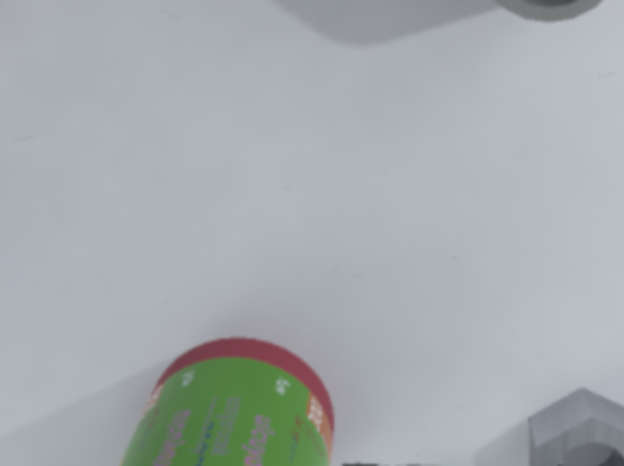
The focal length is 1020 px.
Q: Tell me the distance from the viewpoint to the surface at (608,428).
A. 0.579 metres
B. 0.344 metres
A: B. 0.344 metres
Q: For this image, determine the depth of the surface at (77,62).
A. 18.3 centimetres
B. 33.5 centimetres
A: B. 33.5 centimetres
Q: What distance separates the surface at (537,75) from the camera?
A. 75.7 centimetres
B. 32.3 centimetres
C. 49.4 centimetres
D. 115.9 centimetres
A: B. 32.3 centimetres
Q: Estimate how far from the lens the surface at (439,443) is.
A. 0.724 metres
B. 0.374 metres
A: B. 0.374 metres
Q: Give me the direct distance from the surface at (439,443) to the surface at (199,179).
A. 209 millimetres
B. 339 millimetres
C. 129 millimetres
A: C. 129 millimetres
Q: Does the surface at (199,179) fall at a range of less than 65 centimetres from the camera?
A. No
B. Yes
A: B. Yes
